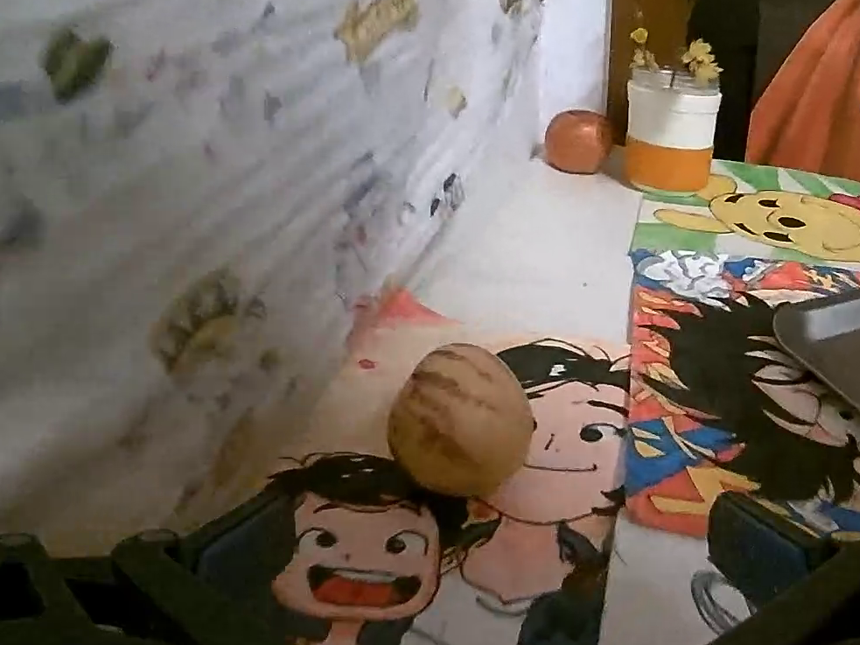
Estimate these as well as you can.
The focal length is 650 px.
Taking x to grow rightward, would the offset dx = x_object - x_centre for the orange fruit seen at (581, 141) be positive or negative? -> positive
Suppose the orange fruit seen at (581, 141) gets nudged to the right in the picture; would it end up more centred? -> no
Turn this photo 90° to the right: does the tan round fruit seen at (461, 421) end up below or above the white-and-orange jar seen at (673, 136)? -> above
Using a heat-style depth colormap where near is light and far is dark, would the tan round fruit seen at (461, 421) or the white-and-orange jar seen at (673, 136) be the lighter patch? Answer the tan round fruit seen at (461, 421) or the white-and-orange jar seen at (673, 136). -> the tan round fruit
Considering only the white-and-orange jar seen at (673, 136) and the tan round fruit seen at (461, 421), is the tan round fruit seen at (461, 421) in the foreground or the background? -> the foreground
